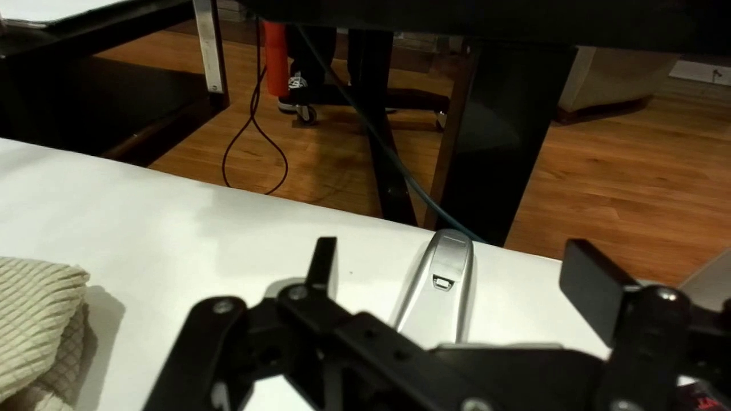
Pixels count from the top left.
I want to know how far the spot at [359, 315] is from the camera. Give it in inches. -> 3.8 inches.
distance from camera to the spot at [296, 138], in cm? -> 150.0 centimeters.
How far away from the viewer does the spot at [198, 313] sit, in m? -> 0.105 meters.
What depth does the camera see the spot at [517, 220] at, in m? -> 1.232 meters.
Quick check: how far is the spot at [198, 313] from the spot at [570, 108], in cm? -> 195.9 centimeters.
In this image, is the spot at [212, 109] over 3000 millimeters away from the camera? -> No.
